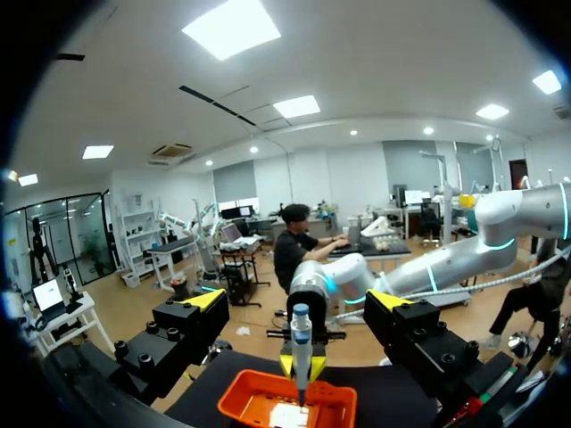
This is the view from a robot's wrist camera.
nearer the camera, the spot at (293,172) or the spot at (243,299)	spot at (243,299)
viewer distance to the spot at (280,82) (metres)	1.76
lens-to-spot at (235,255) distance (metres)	1.97
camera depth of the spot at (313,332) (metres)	0.29
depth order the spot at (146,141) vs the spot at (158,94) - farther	spot at (146,141)
